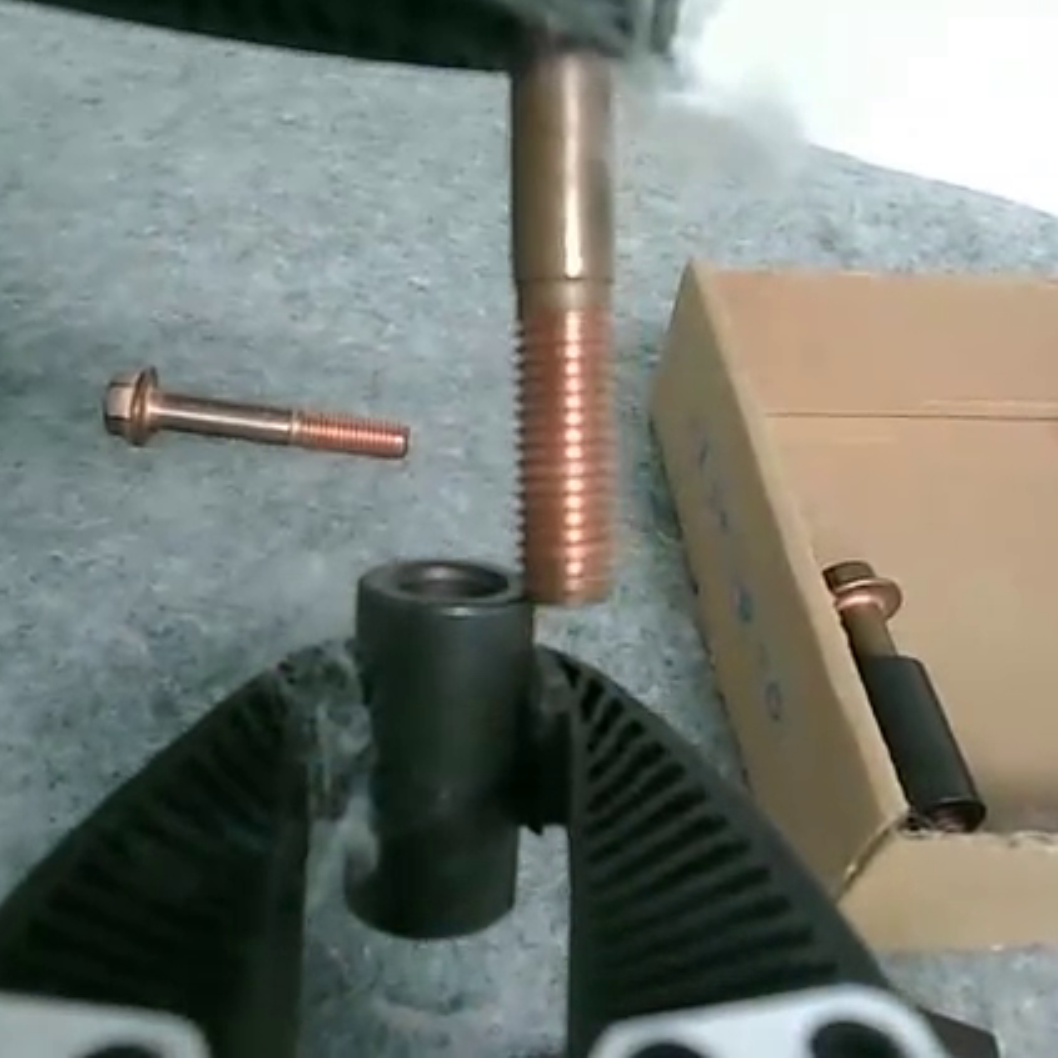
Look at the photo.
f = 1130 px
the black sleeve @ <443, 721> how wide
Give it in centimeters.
Something like 1.6 cm.

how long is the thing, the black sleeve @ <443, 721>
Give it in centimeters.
Maybe 3.8 cm.

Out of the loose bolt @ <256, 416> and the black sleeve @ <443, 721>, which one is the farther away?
The loose bolt is deeper.

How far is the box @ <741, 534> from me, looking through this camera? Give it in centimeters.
24.0 cm.

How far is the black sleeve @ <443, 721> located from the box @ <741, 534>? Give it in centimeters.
That's roughly 14.2 cm.

